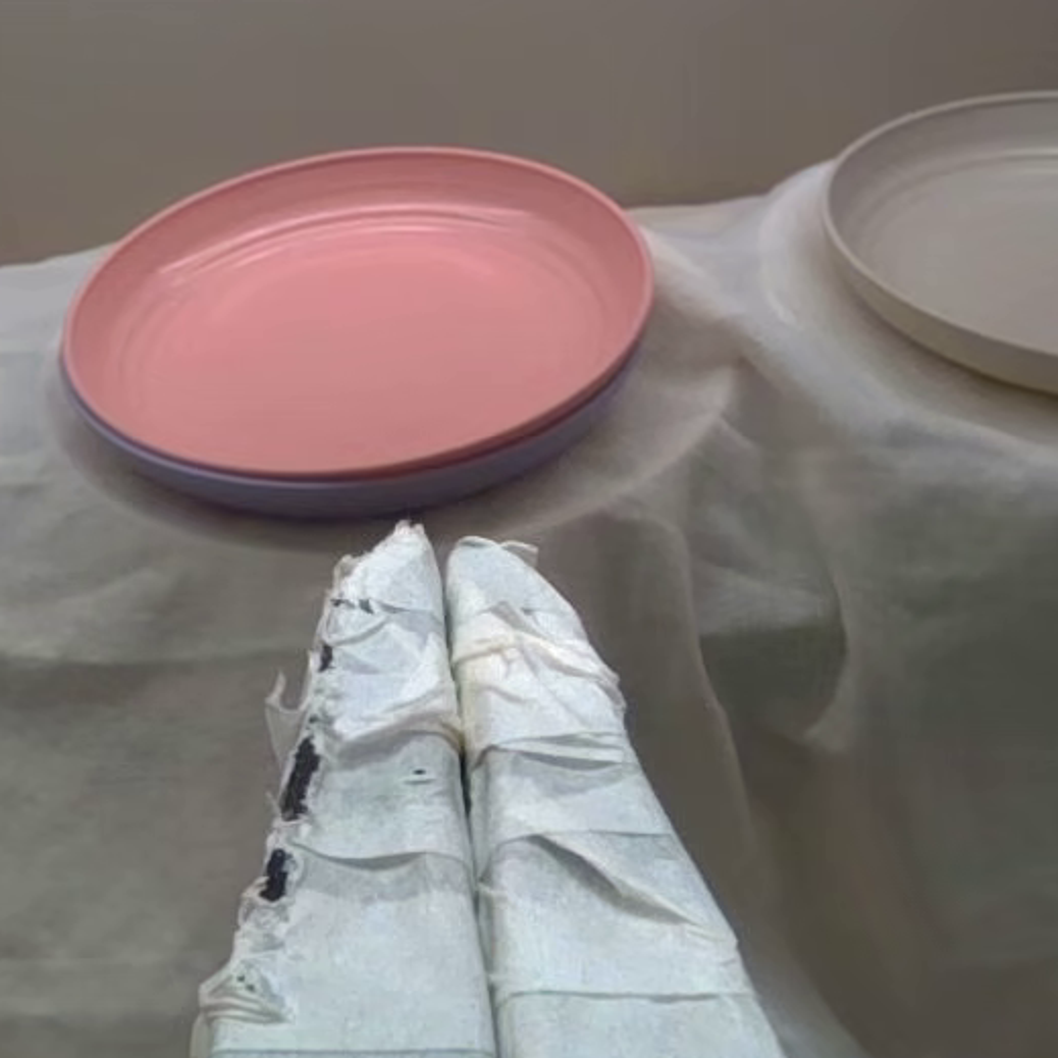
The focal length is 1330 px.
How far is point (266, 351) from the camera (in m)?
0.47
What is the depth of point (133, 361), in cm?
46.4
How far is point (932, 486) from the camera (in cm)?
38.8
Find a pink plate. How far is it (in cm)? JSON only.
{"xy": [378, 304], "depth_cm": 48.1}
